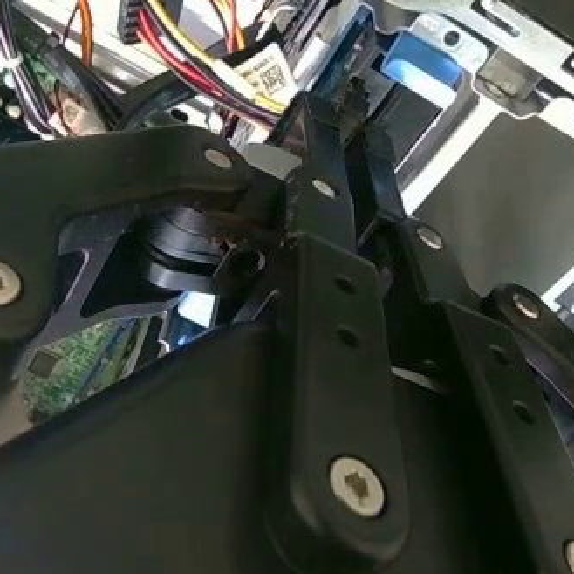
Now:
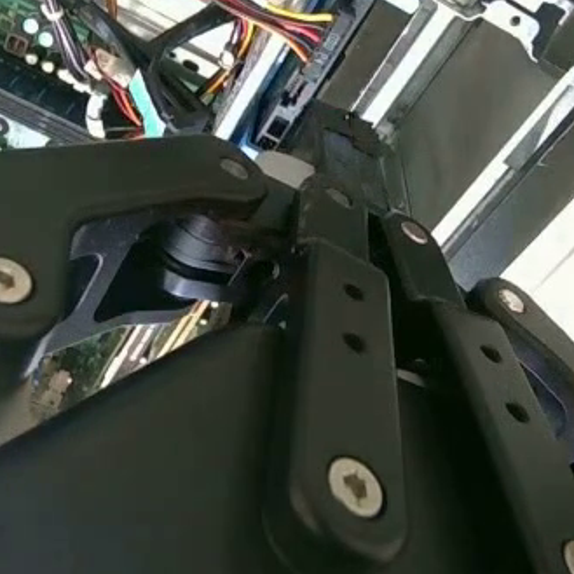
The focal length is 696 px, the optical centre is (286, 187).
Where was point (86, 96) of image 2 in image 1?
hidden
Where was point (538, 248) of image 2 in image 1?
hidden
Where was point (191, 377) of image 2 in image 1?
on the gripper
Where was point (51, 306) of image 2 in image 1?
on the gripper
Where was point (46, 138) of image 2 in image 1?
hidden
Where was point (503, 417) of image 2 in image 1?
on the gripper
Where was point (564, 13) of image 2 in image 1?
out of view
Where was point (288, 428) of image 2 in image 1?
on the gripper
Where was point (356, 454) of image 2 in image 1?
on the gripper
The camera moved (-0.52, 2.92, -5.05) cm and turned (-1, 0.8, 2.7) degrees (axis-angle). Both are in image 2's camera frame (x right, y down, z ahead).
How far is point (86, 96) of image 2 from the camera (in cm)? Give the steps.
Match in image 1: hidden, so can't triangulate
Depth ≈ 37.6 cm
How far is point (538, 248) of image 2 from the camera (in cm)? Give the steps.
Match in image 1: hidden, so can't triangulate
Depth ≈ 44.9 cm
